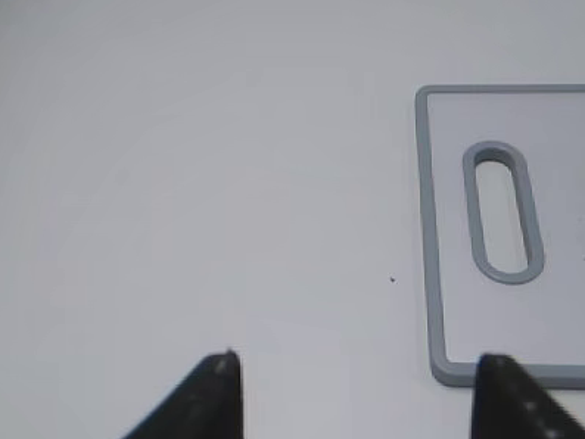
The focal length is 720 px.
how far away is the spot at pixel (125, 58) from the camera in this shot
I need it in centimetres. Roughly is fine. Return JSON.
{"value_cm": 57}

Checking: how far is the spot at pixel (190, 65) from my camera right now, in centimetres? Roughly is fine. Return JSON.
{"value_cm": 56}

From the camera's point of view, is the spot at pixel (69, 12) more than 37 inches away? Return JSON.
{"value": false}

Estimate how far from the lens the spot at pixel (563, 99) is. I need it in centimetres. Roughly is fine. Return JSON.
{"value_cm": 49}

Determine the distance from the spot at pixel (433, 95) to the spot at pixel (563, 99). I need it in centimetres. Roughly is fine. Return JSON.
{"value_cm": 9}

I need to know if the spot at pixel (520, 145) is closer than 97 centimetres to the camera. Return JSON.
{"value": true}

